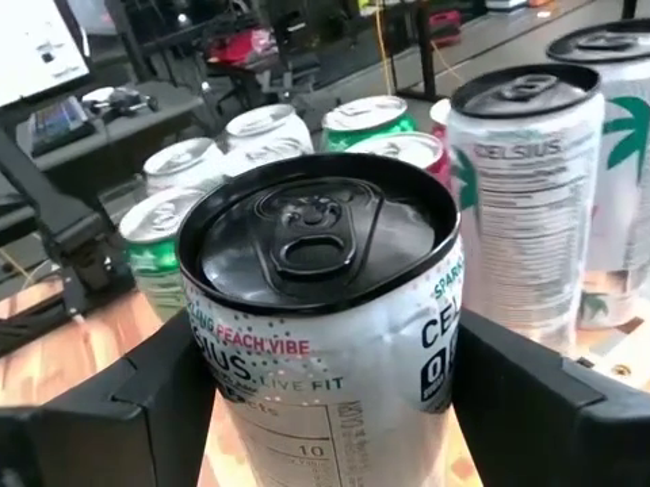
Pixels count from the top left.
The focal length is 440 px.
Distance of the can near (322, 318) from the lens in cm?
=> 7.0 cm.
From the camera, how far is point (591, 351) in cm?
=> 25.2 cm, roughly.
